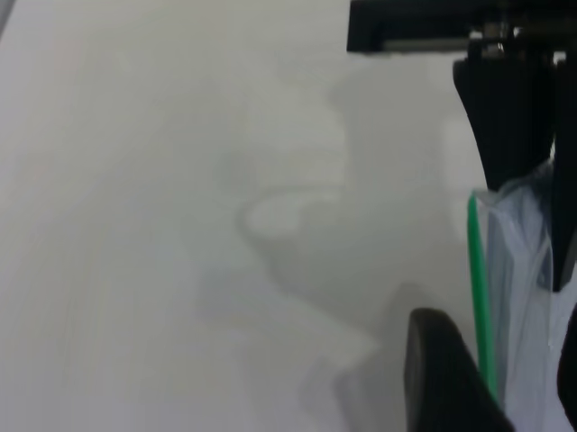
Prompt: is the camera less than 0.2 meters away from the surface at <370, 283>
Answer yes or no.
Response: no

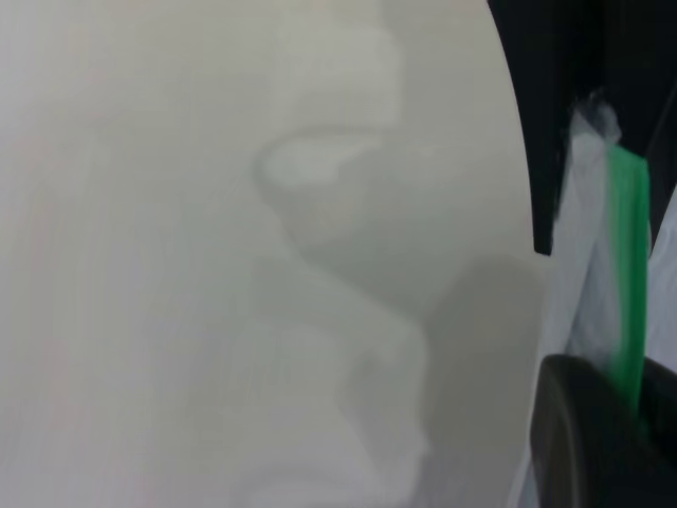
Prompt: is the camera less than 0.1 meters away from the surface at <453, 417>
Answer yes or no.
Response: no

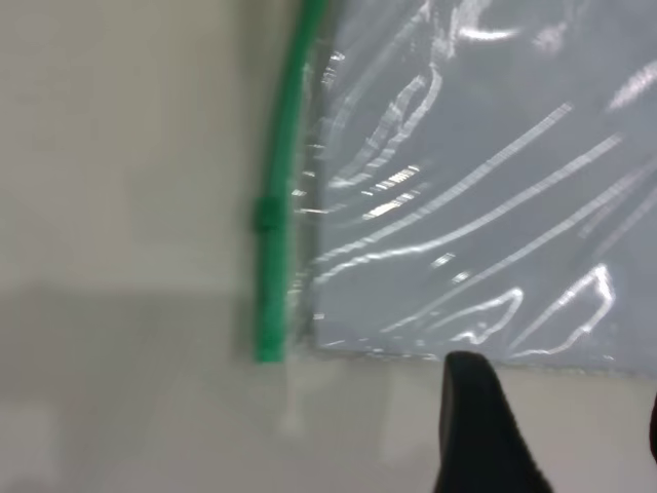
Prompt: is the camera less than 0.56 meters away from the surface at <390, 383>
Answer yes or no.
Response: yes

